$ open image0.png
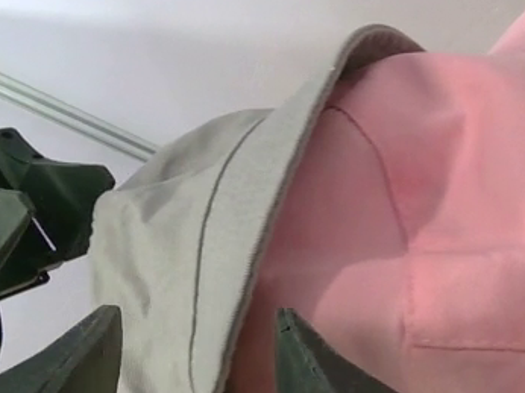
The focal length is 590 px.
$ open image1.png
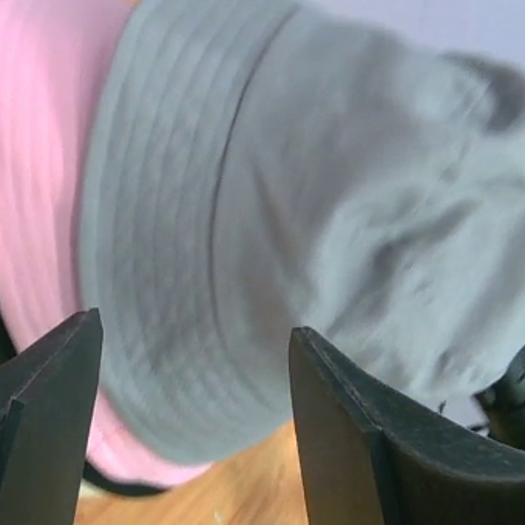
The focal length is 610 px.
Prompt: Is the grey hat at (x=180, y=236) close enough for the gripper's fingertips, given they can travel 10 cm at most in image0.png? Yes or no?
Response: Yes

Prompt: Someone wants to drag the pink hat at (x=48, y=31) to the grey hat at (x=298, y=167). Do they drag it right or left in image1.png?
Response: Right

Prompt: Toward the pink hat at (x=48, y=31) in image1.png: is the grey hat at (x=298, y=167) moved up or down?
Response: Up

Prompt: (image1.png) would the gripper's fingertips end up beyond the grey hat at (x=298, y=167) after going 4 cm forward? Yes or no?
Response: No

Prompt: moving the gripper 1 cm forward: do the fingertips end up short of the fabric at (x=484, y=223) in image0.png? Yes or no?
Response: Yes

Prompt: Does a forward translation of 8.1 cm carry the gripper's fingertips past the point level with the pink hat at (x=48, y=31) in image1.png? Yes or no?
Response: No

